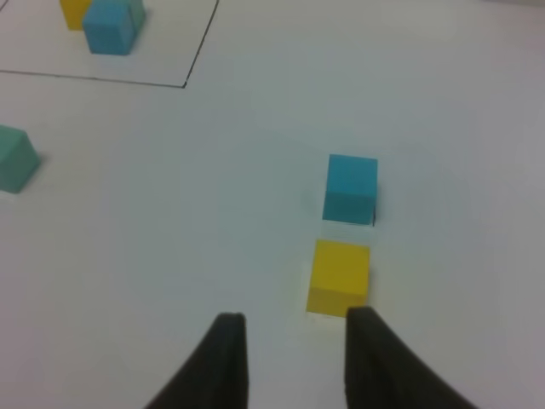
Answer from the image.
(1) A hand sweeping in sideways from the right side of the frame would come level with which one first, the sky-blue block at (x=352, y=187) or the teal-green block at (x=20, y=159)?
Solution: The sky-blue block
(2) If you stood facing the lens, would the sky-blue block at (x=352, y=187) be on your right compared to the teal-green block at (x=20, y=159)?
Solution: No
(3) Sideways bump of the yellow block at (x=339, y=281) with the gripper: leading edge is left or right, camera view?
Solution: Right
